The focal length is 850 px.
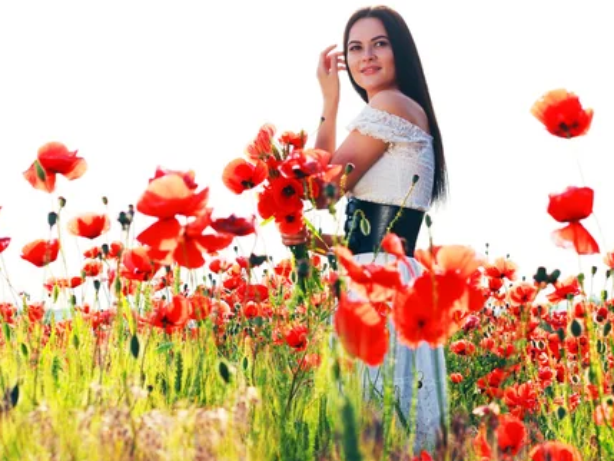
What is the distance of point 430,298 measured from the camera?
172cm

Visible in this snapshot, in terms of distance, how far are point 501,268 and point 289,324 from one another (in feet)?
4.25

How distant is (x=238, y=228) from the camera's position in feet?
6.61

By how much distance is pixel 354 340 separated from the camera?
1.65 meters

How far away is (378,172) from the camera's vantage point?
11.2 feet

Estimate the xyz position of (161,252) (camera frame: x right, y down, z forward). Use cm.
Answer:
(-35, 5, 202)

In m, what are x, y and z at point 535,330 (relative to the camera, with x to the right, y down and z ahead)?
(1.26, 0.55, 4.72)

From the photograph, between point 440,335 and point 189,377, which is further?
point 189,377

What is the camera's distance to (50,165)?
272 cm

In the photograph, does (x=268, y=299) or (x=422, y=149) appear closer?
(x=422, y=149)

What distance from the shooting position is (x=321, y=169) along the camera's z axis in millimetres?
2185

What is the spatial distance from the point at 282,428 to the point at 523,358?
261 centimetres

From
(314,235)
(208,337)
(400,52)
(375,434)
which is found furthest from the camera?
(400,52)

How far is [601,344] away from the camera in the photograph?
4.26 m

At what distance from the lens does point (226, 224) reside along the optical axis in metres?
2.03

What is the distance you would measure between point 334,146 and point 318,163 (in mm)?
1510

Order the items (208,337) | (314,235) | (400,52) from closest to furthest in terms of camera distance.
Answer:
(314,235), (208,337), (400,52)

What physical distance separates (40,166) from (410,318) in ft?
4.41

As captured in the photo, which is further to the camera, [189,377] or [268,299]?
[268,299]

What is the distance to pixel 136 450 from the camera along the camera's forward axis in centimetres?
161

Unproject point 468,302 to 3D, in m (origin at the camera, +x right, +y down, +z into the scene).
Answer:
(0.34, 0.15, 1.79)

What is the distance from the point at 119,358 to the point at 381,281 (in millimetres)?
1564

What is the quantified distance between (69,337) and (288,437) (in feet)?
4.62
